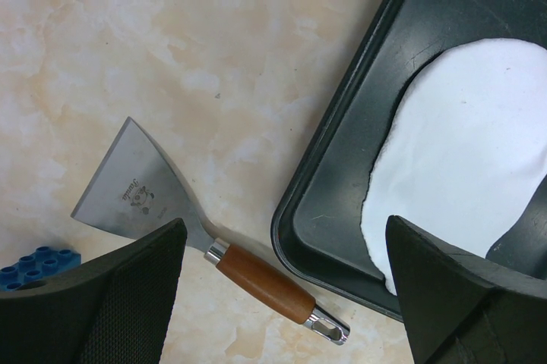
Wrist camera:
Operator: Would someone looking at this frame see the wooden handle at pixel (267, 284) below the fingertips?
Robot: yes
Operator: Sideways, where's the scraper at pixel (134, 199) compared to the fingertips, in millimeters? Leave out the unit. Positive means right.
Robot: -114
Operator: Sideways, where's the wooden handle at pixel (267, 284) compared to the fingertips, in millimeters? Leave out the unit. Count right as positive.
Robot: -14
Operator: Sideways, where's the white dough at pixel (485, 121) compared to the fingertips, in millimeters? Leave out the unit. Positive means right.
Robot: 136
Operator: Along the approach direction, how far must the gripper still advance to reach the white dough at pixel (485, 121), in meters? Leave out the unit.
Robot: 0.096
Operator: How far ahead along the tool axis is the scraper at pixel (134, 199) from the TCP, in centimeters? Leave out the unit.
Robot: 6.5
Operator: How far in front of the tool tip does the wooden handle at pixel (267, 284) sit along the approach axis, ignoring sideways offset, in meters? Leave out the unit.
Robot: 0.013
